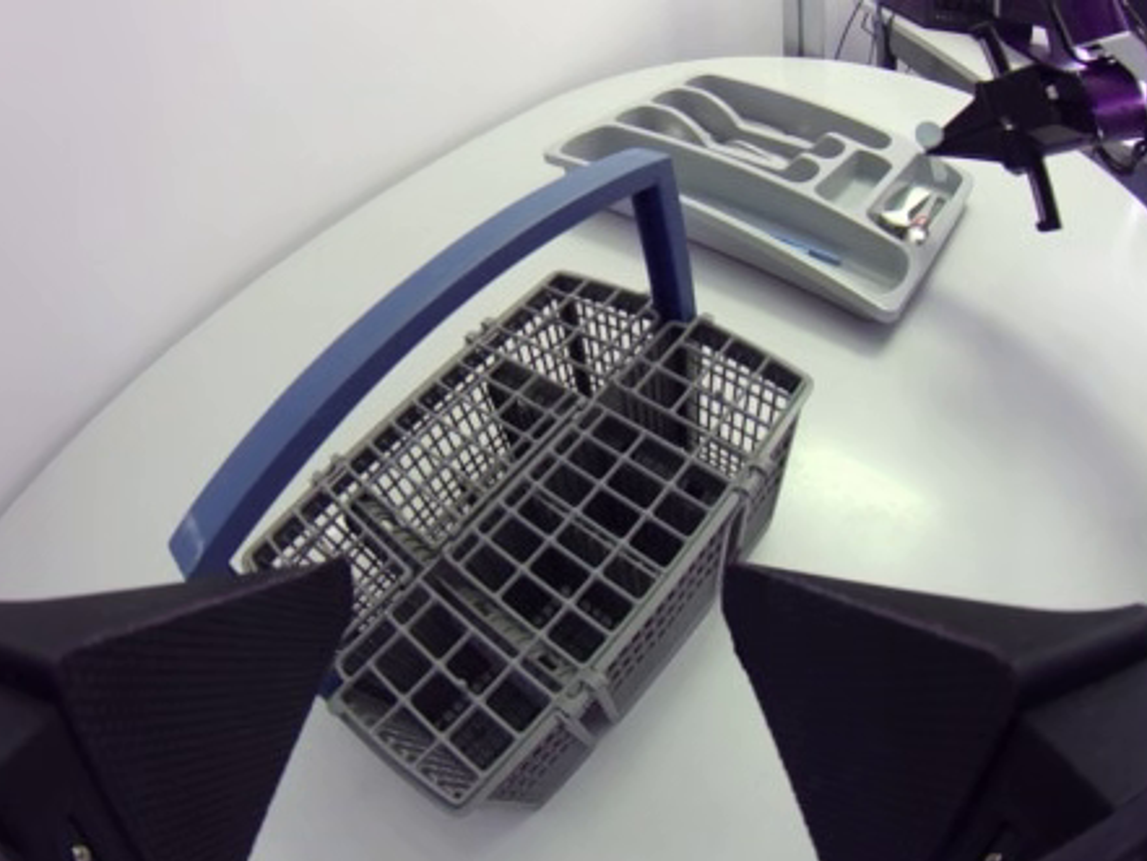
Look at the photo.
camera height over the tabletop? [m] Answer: 0.308
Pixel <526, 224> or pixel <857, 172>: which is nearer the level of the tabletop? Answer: pixel <857, 172>
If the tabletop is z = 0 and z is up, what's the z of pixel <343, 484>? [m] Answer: 0.114
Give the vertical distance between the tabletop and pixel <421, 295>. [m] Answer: 0.218
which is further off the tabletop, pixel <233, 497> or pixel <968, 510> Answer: pixel <233, 497>
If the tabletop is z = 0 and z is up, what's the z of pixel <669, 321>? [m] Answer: 0.123
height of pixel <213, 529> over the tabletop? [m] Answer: 0.209
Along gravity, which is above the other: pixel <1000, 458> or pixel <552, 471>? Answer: pixel <552, 471>
